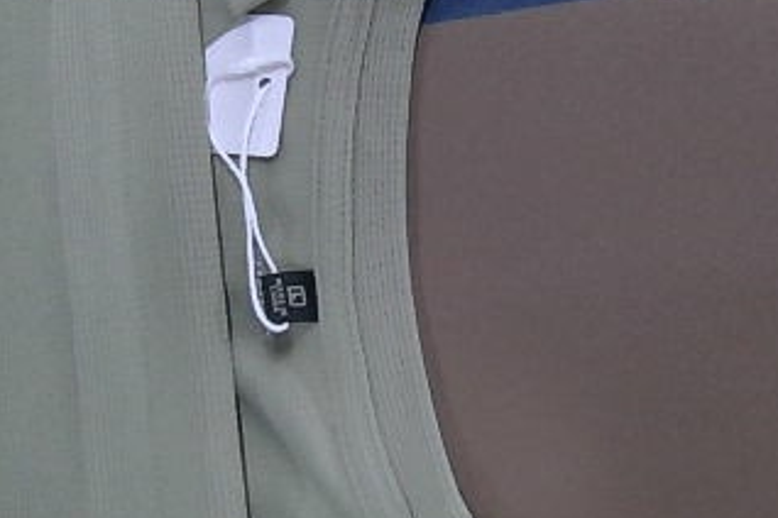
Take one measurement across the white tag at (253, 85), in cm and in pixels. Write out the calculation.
Real size ≈ 2.3 cm
Opposite edges: (206, 85), (285, 85)
Apparent size = 285 − 206 = 79 px
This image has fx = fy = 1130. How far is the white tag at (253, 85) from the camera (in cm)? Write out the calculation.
Depth = focal length × real size ÷ apparent size = 1130 × 2.3 ÷ 79 = 32.9 cm
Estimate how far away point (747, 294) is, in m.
0.278
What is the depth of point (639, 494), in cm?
28.0
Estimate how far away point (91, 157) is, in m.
0.315
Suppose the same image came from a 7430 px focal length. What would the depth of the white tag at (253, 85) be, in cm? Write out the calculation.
Depth = focal length × real size ÷ apparent size = 7430 × 2.3 ÷ 79 = 216.3 cm
